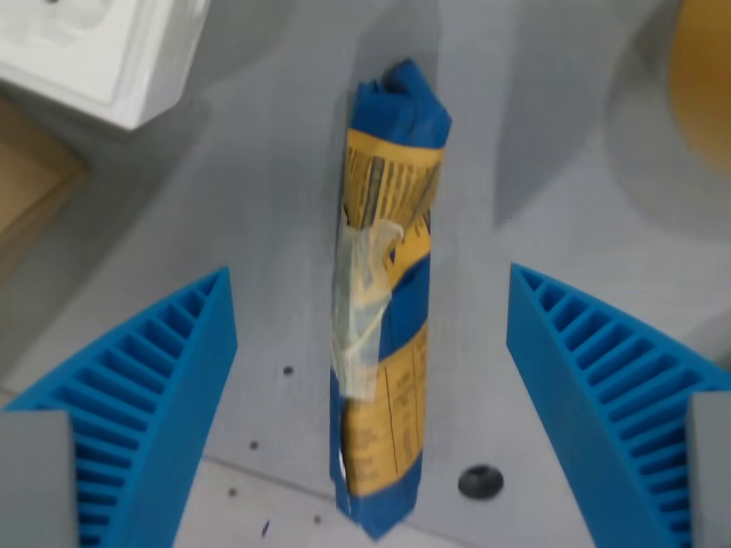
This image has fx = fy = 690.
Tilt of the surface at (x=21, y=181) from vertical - 2 deg
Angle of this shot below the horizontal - 66 deg
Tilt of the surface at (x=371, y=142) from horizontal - 54 deg
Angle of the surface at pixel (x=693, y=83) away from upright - 0 deg
